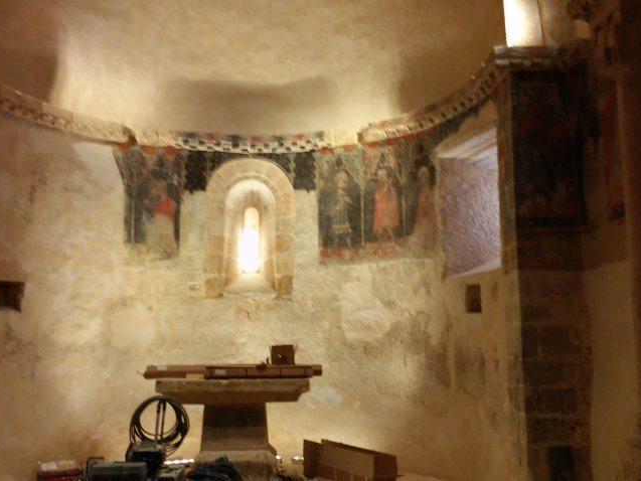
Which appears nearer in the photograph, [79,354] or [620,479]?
[620,479]

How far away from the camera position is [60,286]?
8.44m

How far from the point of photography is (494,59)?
21.8ft

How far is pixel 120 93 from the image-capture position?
9.63 meters

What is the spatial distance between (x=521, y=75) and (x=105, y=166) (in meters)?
5.61

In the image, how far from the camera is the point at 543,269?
250 inches

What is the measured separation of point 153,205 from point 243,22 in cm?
292

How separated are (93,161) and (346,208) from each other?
354 centimetres

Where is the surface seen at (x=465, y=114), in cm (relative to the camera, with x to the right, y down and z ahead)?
(169, -148, 778)

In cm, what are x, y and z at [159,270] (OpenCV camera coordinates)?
(-228, 42, 943)

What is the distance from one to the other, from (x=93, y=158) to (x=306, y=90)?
3302 millimetres

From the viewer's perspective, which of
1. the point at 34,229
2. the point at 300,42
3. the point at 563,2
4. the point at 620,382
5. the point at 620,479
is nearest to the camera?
the point at 620,479

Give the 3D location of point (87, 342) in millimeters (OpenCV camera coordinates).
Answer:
(-3047, 1333, 8690)

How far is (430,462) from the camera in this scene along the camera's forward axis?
8179 mm

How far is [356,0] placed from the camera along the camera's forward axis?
9.14 meters

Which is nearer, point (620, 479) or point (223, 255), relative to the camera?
point (620, 479)

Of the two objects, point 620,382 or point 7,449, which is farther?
point 7,449

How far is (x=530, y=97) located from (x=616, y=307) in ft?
7.25

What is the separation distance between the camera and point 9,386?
25.1 ft

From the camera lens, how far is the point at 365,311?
29.9 feet

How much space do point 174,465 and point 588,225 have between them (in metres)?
5.44

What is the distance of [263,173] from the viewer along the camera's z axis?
9.98 m

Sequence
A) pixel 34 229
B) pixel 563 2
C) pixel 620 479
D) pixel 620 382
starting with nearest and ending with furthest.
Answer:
1. pixel 620 479
2. pixel 620 382
3. pixel 563 2
4. pixel 34 229
